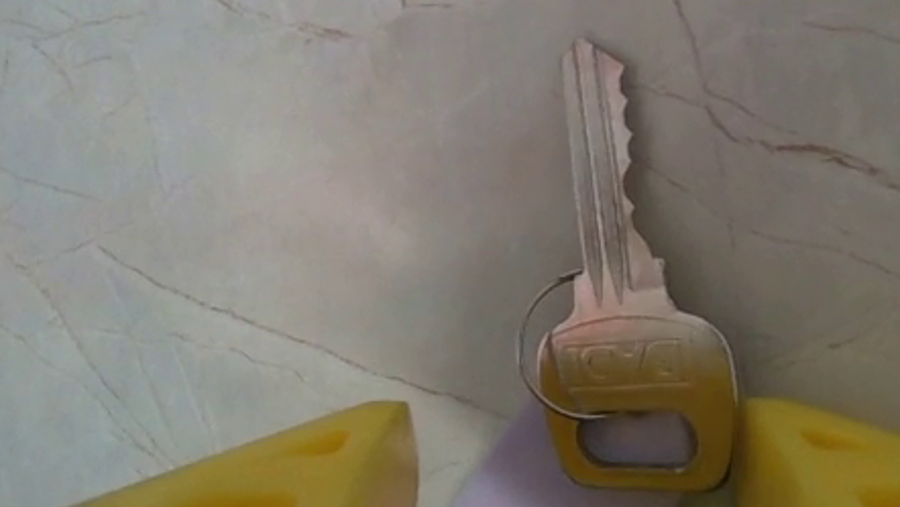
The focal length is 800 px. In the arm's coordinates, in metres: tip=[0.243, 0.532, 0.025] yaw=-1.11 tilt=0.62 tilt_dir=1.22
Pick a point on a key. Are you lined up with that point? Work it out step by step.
Key: pixel (630, 359)
Where the gripper would land if it went straight down: (581, 432)
Gap right in the image: about 0.006 m
Gap up in the image: about 0.009 m
Image right, in the arm's axes = (cos(yaw), sin(yaw)) = (cos(-1.11), sin(-1.11)) = (0.445, -0.896)
Image up, in the arm's axes = (-sin(yaw), cos(yaw)) = (0.896, 0.445)
Move = gap right * image right + gap up * image up = 0.006 * (0.445, -0.896) + 0.009 * (0.896, 0.445) = (0.011, -0.001) m
Goal = tip + move = (0.243, 0.532) + (0.011, -0.001) = (0.254, 0.531) m
Distance to move = sqrt(0.011^2 + (-0.001)^2) = 0.011 m
Lined up (within 0.02 m)? 0.011 < 0.02, so yes
